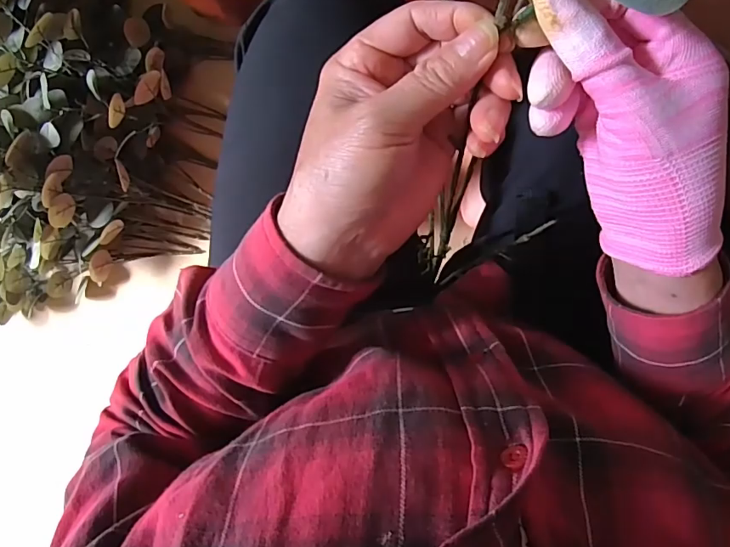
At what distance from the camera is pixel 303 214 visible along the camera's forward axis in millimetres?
216

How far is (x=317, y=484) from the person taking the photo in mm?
175

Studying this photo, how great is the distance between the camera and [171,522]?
0.176 meters

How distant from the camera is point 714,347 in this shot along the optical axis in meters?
0.211

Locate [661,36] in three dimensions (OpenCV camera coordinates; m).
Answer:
(0.111, -0.098, 0.166)

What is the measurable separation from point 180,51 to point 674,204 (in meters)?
0.777

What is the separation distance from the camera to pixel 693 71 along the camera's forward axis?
0.536ft

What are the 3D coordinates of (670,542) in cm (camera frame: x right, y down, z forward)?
(11.6, 10.1, 15.5)

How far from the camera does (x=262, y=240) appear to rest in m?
0.233

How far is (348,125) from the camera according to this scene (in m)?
0.199

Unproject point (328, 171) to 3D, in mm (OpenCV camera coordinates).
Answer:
(-15, -40, 204)

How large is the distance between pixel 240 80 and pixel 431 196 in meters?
0.217

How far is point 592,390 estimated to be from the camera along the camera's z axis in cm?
23.4

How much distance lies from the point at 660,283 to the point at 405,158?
0.403ft

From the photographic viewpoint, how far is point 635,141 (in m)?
0.166
